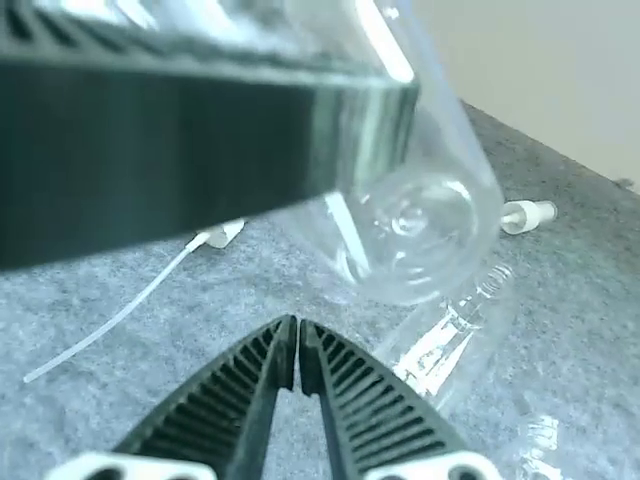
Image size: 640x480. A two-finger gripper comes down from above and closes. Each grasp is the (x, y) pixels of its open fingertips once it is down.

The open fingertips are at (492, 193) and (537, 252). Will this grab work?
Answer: Yes

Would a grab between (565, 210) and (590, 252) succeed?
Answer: No

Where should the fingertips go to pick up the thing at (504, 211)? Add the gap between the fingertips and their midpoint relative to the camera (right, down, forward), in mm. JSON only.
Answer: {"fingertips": [[506, 195], [555, 251]], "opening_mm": 57, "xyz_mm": [143, -13, 326]}

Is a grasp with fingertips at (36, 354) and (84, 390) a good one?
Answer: No

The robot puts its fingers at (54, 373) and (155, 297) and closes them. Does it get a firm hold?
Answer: No

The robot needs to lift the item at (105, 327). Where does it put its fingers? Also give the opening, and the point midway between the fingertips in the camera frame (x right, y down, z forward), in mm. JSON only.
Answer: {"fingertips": [[90, 313], [134, 347]], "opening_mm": 27, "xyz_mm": [-99, 40, 204]}

